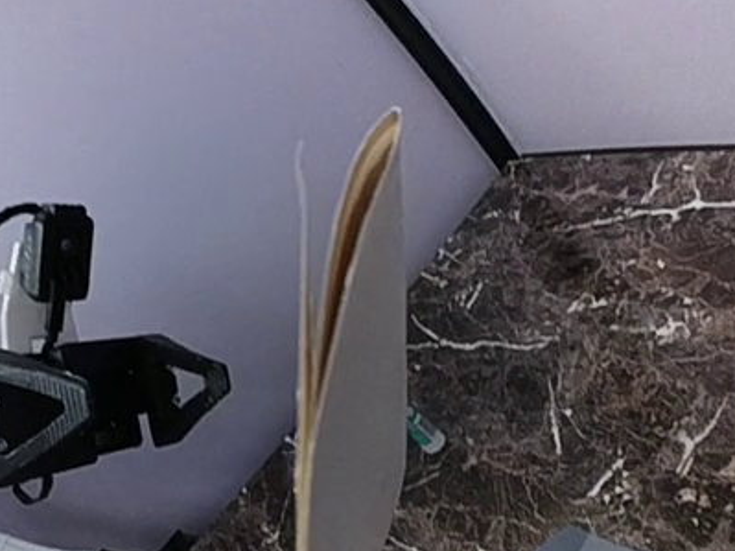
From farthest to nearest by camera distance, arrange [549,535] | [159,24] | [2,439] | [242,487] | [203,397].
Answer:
[242,487] > [159,24] > [549,535] > [203,397] > [2,439]

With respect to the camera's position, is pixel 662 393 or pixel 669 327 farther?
pixel 669 327

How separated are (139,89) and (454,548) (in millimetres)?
601

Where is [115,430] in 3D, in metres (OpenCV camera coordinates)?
(-0.148, 0.090, 0.342)

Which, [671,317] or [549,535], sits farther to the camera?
[671,317]

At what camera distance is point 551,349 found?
58.4 cm

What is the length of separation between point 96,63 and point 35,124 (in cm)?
10.2

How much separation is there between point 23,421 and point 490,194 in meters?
0.728

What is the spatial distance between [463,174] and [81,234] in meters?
0.695

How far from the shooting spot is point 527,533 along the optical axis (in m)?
0.450

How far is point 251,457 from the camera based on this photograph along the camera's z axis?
795 mm

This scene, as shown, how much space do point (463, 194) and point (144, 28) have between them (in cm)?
50.9

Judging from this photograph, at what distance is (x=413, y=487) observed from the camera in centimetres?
56.8

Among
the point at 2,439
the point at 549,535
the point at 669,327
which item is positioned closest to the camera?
the point at 2,439

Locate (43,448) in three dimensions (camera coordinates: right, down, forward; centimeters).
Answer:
(-14.2, 7.5, 24.4)

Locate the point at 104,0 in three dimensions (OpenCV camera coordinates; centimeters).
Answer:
(-30.6, -33.5, 66.3)

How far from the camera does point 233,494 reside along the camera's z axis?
785 millimetres

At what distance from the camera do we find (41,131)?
0.641 meters

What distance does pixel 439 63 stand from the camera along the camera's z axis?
88.0 cm

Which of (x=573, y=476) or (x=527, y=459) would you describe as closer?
(x=573, y=476)

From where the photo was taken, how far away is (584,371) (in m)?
0.535

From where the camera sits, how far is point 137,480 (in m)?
0.717

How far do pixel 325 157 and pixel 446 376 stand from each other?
33.8 centimetres
